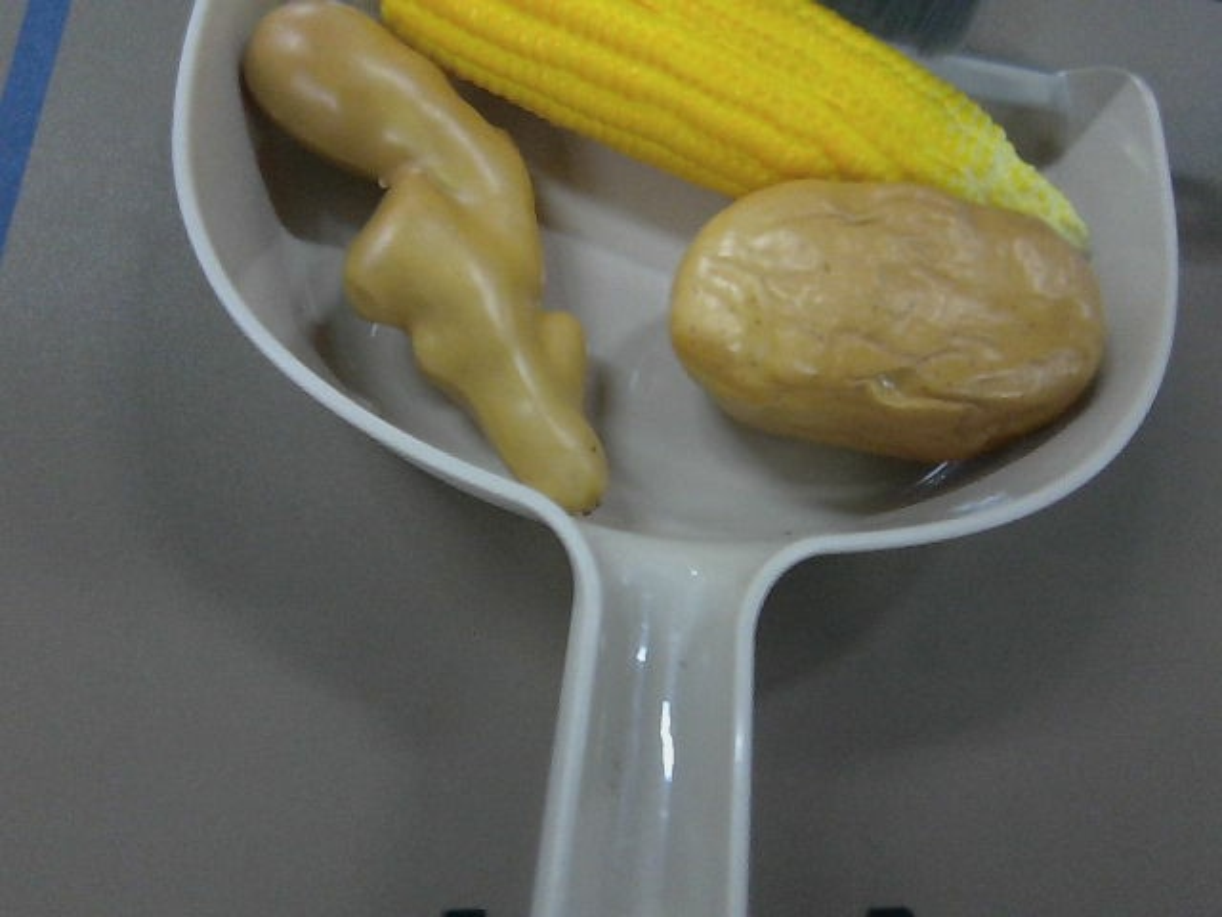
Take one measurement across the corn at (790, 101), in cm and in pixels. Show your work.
Actual size ≈ 13.9 cm
Edge pixels: (416, 48), (1000, 131)
Size in the image = sqrt((1000 - 416)^2 + (131 - 48)^2) = 590 px
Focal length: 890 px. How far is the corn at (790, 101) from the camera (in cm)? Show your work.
Depth = focal length * actual size / size in the image = 890 * 13.9 / 590 = 21.0 cm
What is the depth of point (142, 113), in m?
0.23
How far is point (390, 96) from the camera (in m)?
0.20
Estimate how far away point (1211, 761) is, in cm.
22.5
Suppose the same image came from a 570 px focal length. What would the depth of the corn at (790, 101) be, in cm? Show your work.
Depth = focal length * actual size / size in the image = 570 * 13.9 / 590 = 13.4 cm
